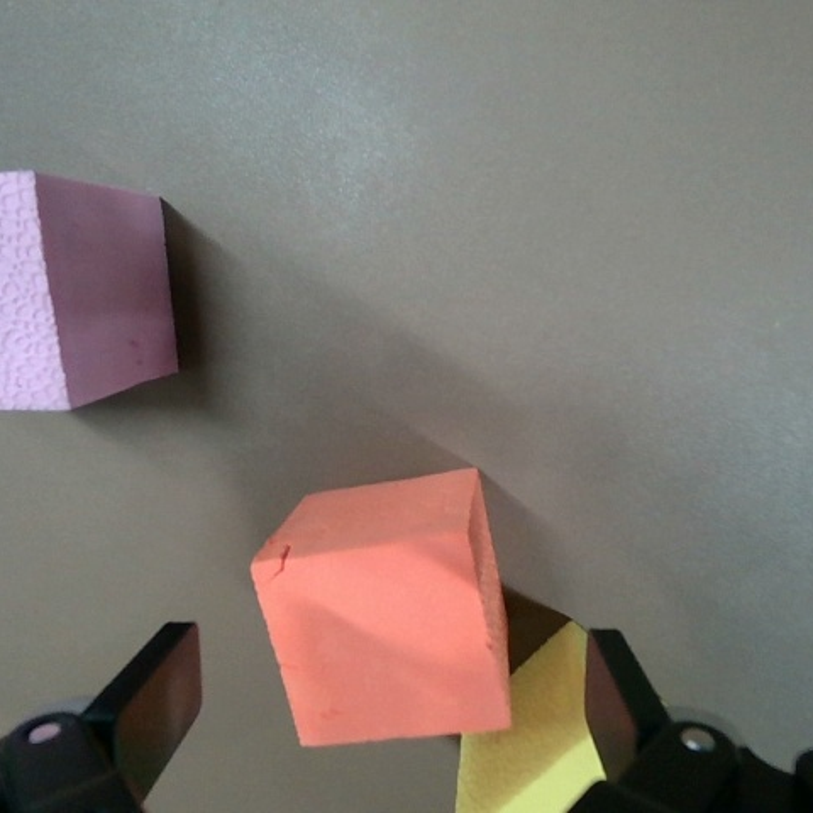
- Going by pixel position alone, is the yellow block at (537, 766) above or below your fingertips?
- The yellow block at (537, 766) appears below the fingertips in the photo.
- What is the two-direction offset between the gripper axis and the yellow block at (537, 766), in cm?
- It's 3.9 cm to the right and 4.0 cm down in the gripper's frame.
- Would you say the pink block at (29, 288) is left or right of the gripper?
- Left!
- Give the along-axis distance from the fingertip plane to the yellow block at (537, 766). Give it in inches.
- 0.7 in.
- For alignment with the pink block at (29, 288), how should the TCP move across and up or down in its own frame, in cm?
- The alignment correction needed for the pink block at (29, 288) in the gripper frame is 9.3 cm to the left and 9.4 cm up.
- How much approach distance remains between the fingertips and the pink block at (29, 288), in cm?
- Around 1.0 cm forward.
